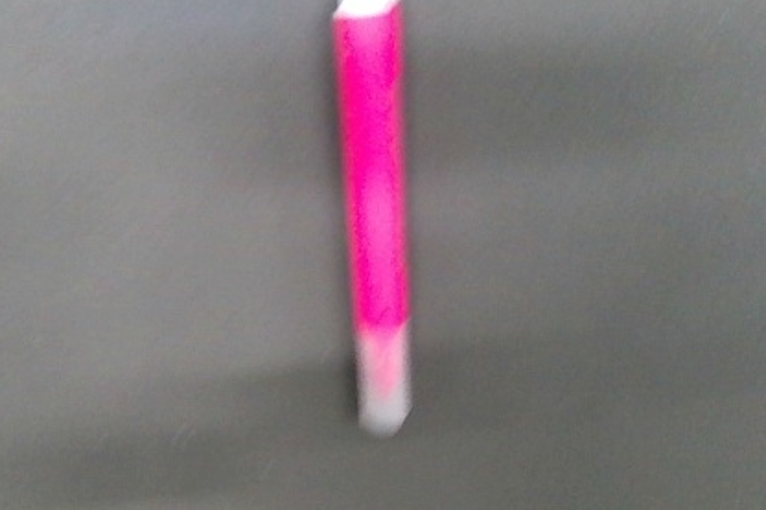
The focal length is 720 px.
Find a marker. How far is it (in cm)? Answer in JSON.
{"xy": [369, 23], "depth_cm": 18.9}
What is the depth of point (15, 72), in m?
0.198
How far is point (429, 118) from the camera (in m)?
0.210
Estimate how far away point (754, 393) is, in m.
0.258
